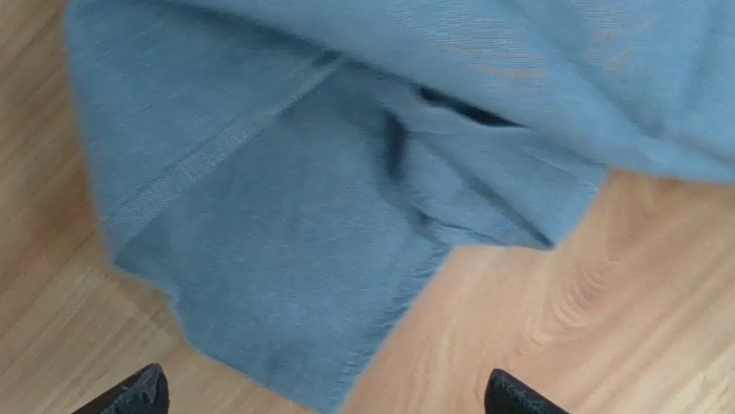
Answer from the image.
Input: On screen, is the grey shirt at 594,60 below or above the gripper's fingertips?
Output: above
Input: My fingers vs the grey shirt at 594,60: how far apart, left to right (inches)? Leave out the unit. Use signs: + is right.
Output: 2.9
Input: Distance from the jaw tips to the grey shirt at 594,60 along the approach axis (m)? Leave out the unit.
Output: 0.094
